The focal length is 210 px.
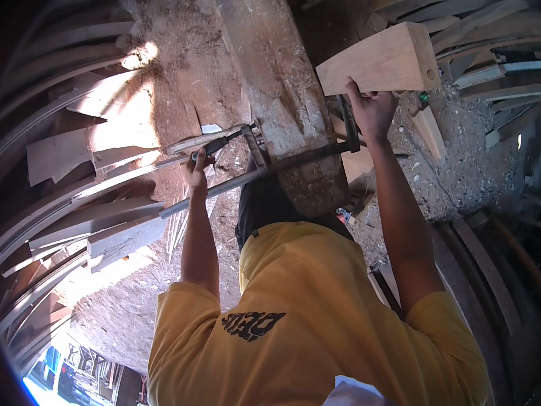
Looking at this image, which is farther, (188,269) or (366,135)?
(188,269)

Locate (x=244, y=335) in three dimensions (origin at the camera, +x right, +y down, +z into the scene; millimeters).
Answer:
(-36, 157, 213)

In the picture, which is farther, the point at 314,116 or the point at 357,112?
the point at 314,116

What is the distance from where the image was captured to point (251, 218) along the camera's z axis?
20.98 inches

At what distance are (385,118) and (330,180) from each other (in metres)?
0.330

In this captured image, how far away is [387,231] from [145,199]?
1.275m

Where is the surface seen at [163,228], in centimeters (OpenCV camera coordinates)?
(-76.8, 16.9, 133.5)

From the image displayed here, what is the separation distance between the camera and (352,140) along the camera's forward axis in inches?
21.03

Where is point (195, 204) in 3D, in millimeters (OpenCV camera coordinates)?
(-200, 2, 529)

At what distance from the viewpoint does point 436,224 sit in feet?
5.017

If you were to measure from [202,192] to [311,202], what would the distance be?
34.1 centimetres

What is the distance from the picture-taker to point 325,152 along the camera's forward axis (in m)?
0.576

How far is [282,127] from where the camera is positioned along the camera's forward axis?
55.3cm

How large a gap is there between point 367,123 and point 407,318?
1.134ft

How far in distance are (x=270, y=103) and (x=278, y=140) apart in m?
0.109

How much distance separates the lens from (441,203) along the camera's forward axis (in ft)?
4.876

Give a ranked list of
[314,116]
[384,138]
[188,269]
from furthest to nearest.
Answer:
[314,116], [188,269], [384,138]

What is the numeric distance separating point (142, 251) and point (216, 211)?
0.753 meters

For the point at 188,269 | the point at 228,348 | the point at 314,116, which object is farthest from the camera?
the point at 314,116

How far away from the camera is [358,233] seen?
154.4 cm

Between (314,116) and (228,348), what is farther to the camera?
(314,116)

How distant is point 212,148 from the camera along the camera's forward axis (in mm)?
561

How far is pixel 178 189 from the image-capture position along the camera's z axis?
1168mm
